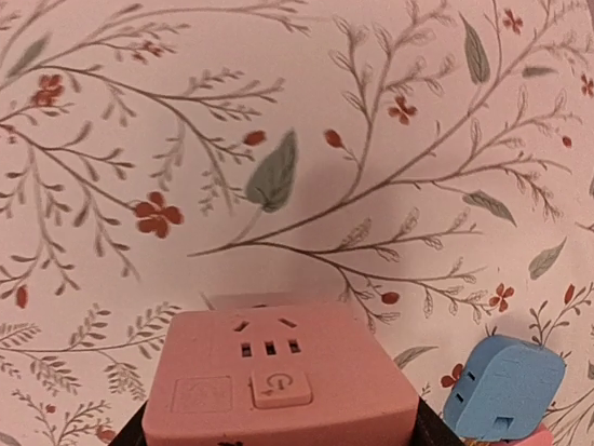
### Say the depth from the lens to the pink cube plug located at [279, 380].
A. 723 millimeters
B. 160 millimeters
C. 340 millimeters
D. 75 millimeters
D.

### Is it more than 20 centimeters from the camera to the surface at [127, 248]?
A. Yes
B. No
B.

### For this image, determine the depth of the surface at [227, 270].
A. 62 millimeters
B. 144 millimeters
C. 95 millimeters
B.

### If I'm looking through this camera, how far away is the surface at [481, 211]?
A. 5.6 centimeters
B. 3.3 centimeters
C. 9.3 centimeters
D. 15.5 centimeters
D.

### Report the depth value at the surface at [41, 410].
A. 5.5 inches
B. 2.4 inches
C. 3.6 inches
A.

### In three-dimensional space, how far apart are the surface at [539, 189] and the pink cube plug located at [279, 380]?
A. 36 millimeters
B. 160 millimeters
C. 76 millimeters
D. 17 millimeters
B.

